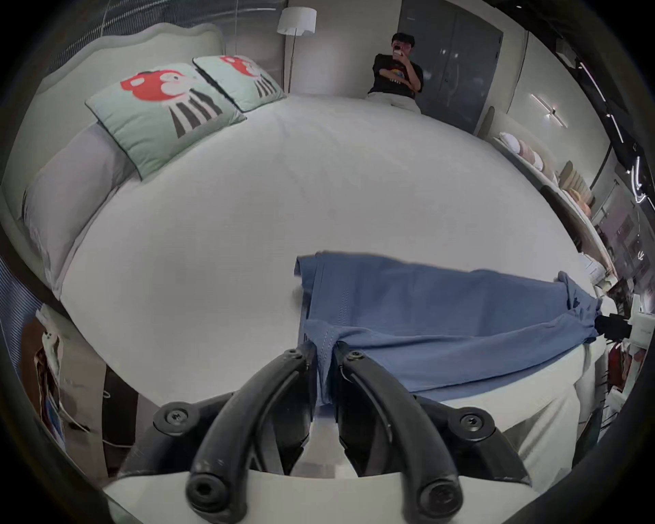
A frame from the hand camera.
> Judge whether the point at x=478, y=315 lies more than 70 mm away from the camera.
yes
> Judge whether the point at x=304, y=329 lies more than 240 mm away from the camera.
no
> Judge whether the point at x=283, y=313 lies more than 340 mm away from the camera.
no
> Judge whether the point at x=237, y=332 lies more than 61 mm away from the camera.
yes
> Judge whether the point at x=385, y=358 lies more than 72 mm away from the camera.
yes
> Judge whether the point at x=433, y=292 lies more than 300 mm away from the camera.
no
